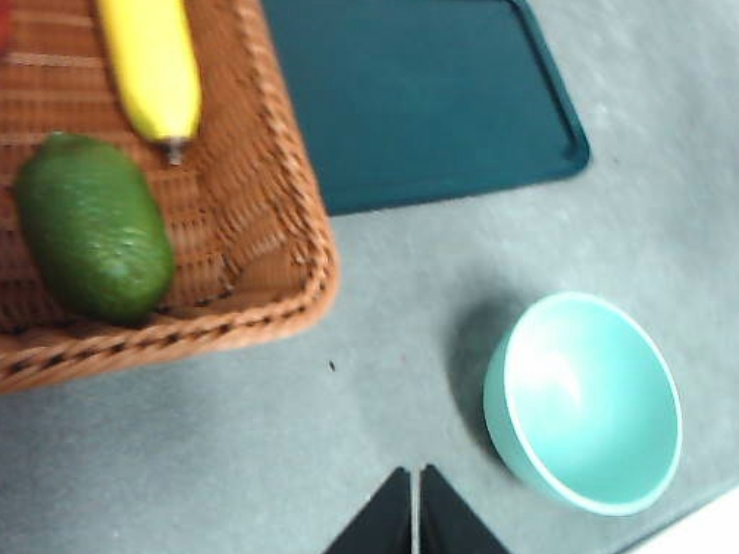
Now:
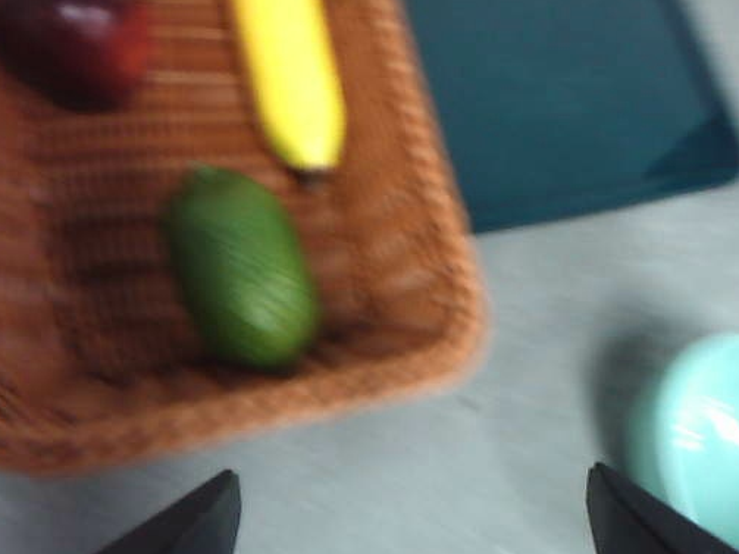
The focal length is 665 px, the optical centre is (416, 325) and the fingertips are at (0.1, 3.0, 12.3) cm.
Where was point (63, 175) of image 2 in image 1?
out of view
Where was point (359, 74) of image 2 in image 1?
[217, 56]
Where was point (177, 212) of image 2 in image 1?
[29, 170]
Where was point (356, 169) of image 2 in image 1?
[217, 144]
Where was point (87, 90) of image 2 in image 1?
out of view
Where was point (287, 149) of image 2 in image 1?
[147, 123]
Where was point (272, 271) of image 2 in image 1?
[126, 225]
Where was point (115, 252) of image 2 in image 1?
out of view
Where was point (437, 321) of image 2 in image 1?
[296, 278]
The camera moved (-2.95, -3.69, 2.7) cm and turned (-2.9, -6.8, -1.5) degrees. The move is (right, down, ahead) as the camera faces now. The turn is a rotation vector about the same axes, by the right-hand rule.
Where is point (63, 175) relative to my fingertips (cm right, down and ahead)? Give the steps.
Same point in image 1: out of view, so can't triangulate
Depth ~ 28.9 cm
Right of the camera = (x - centre x) * depth / focal length = (63 - 416) * 28.9 / 665 = -15.3 cm
Down from the camera = (y - centre y) * depth / focal length = (175 - 325) * 28.9 / 665 = -6.5 cm
From the fingertips = (right, down, depth) - fingertips = (-15.3, -6.5, 28.9) - (0.1, 3.0, 12.3) = (-15.4, -9.5, 16.6) cm
Is that point where the fingertips would close? no
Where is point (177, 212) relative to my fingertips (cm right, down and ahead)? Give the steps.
Same point in image 1: (29, 170)
Lens distortion: small
Corrected for the turn = (29, 170) rotated by (2.9, 6.8, 1.5) degrees = (128, 136)
Disparity in y = 136 - 212 = -76 px
Pixels from centre = 136 - 325 = -189 px
Depth = (focal length * move down - pixels from centre * move ahead) / disparity = (665 * (-3.69) - (-189) * 2.7) / (-76) = (-2453.85 - (-510.3)) / (-76) = -1943.55 / (-76) = 25.6 cm
Right of the camera = (x - centre x) * depth / focal length = (177 - 416) * 25.6 / 665 = -9.2 cm
Down from the camera = (y - centre y) * depth / focal length = (212 - 325) * 25.6 / 665 = -4.4 cm
From the fingertips = (right, down, depth) - fingertips = (-9.2, -4.4, 25.6) - (0.1, 3.0, 12.3) = (-9.3, -7.4, 13.3) cm
Is that point where the fingertips would close? no
